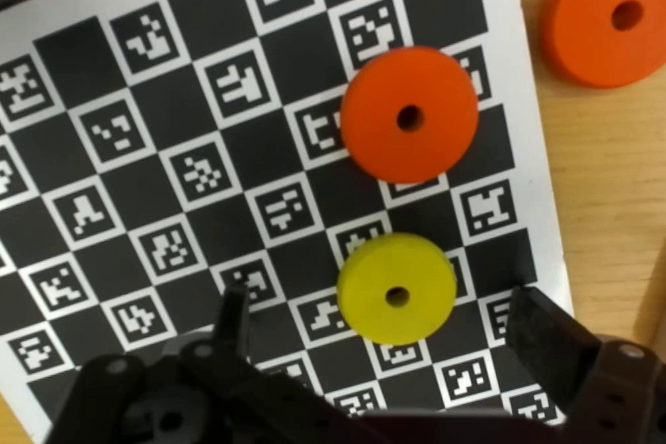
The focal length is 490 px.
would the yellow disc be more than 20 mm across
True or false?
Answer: True
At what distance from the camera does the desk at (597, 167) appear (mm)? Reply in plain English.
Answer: Looks like 152 mm.
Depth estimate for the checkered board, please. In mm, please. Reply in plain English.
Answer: 150 mm or so.
